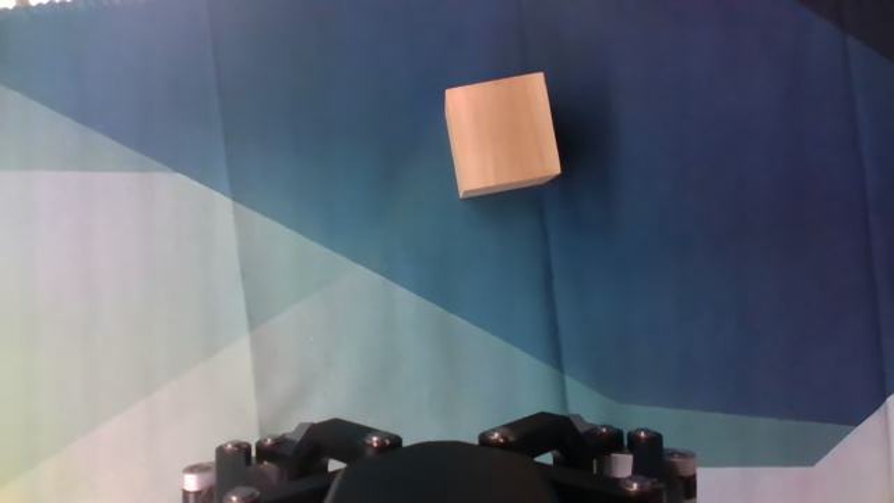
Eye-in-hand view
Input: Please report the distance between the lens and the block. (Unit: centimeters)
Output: Approximately 37.3 cm.
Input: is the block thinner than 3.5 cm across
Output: No.
